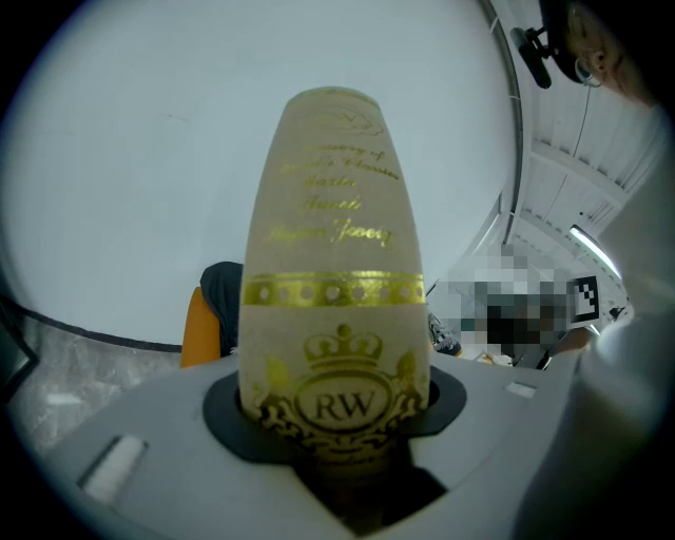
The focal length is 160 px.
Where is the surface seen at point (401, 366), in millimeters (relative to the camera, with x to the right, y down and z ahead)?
(21, 33, 45)

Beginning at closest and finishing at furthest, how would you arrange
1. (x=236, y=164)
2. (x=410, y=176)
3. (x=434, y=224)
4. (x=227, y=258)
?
(x=236, y=164), (x=227, y=258), (x=410, y=176), (x=434, y=224)

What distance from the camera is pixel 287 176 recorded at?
0.057 metres

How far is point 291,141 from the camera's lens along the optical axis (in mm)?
61

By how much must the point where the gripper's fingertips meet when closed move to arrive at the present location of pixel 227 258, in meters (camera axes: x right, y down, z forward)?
(-0.364, -0.076, 0.347)

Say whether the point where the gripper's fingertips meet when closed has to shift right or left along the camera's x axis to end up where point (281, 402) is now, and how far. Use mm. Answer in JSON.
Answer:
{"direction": "left", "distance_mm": 26}

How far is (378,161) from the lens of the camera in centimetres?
6.0

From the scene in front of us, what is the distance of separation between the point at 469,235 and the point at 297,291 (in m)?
2.027

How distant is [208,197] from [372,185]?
47.7 cm

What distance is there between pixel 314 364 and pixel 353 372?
12 millimetres

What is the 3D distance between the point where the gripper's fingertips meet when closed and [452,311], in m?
1.934

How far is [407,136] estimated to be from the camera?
0.499 meters

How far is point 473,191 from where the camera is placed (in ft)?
3.149

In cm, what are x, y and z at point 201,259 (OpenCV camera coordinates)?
(-42.3, -1.8, 41.2)

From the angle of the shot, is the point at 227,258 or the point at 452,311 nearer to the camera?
the point at 227,258

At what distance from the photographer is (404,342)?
0.046 metres

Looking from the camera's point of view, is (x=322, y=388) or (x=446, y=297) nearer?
(x=322, y=388)

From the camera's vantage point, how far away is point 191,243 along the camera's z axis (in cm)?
36.9

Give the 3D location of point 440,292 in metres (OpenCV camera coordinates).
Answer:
(1.146, 0.299, 1.564)

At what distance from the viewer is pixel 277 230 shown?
0.052 metres

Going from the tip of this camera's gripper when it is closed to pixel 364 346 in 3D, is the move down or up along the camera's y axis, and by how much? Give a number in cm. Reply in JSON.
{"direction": "up", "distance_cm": 2.9}

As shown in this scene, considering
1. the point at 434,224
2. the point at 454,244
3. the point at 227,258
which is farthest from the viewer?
the point at 454,244

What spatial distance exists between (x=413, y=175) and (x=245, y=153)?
0.678m

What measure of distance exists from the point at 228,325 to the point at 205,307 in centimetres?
9.4

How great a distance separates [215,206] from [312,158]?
0.457 m

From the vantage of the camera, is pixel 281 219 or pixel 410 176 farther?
pixel 410 176

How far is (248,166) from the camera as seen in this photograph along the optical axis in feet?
1.141
